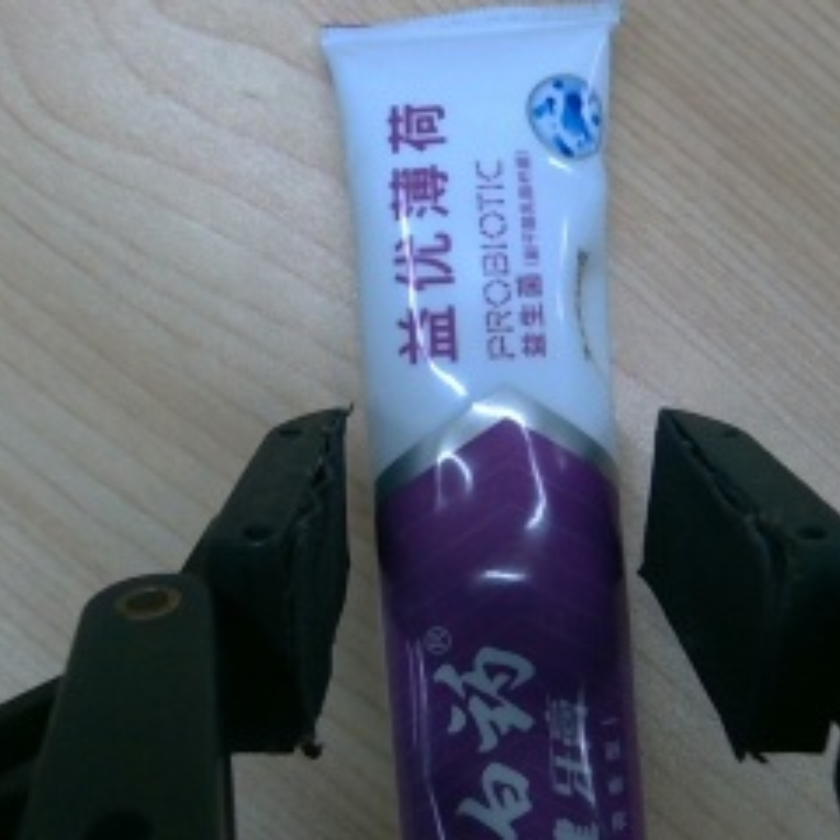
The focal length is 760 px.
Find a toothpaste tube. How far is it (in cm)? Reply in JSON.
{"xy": [470, 89], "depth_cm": 10.9}
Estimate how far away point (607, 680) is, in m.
0.10
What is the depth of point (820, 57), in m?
0.12
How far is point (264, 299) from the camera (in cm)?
12.2
